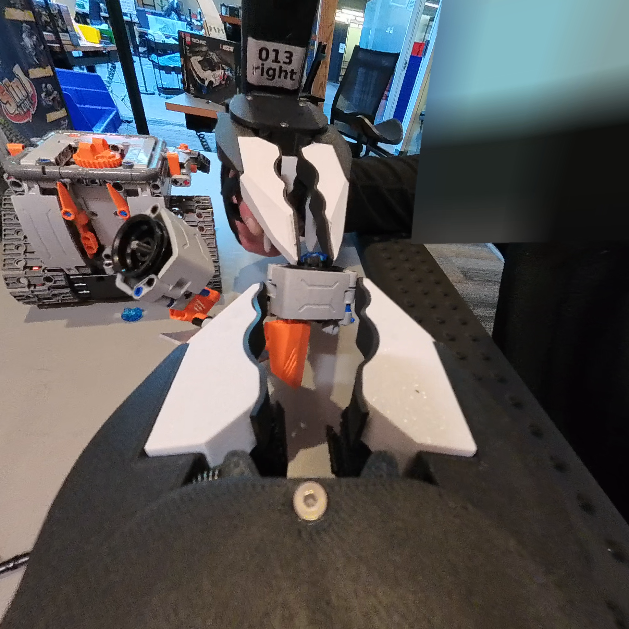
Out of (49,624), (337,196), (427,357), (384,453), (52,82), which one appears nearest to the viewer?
(49,624)

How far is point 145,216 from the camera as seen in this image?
127 millimetres

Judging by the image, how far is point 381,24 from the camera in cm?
436.2

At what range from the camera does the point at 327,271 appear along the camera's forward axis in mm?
139

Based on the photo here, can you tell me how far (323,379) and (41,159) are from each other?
0.818 ft

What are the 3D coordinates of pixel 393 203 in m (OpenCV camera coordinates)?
(0.098, -0.140, 0.345)

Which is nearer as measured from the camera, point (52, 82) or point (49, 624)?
point (49, 624)

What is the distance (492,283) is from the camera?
1.879 m

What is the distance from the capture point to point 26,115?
11.88 inches

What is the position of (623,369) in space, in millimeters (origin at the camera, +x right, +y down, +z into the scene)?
(205, 37, 186)

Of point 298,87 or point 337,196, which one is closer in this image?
point 337,196

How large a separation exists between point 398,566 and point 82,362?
0.247m

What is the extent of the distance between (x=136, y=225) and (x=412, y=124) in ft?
15.223

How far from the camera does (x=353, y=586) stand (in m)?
0.041

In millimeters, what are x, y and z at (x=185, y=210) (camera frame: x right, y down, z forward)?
(-115, -93, 243)

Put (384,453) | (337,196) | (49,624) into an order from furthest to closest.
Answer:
(337,196), (384,453), (49,624)

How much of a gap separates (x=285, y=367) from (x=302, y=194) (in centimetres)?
13.2

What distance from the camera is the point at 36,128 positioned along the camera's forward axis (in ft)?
1.032

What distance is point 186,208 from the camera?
0.244 m

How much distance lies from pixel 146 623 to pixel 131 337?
0.759ft

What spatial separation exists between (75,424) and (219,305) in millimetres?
136

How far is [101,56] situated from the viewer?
2.485 meters

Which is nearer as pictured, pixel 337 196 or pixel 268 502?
pixel 268 502
